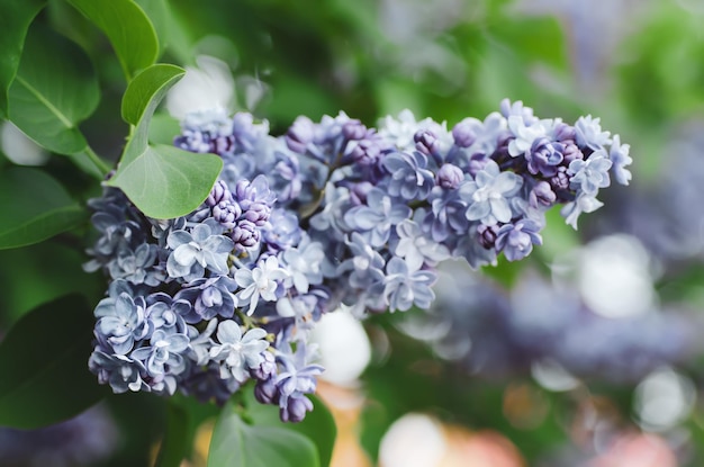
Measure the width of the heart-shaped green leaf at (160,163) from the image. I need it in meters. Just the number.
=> 0.043
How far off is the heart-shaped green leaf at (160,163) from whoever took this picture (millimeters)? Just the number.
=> 353
